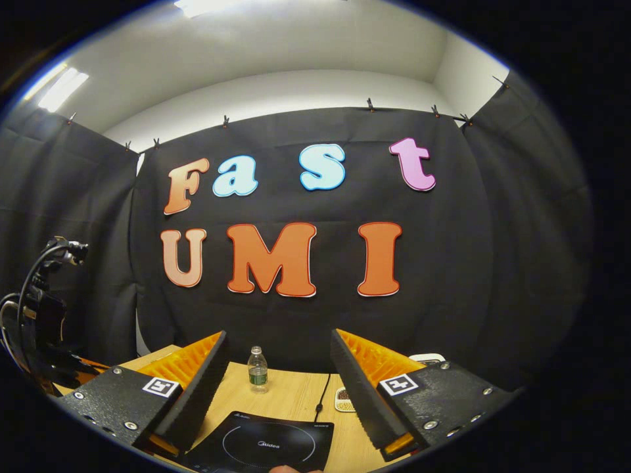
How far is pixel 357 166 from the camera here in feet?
2.256

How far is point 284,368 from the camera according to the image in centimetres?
64.6

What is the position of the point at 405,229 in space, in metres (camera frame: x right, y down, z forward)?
(0.297, -0.026, 0.639)

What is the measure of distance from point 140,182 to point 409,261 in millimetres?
1291

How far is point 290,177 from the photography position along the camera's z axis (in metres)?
0.700

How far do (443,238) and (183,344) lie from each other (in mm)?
1170

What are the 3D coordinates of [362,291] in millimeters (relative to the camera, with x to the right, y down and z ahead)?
(152, 192, 627)

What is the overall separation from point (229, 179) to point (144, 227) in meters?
0.505

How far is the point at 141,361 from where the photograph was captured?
1.471 ft

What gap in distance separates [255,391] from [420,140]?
1199 mm

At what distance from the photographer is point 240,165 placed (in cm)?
72.3

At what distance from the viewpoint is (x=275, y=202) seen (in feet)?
2.249

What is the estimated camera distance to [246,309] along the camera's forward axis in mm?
657

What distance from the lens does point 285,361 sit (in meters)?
0.645

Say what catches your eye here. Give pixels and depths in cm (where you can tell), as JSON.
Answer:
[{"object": "bottle", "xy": [255, 368], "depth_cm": 49.1}, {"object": "cooktop", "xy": [265, 446]}]
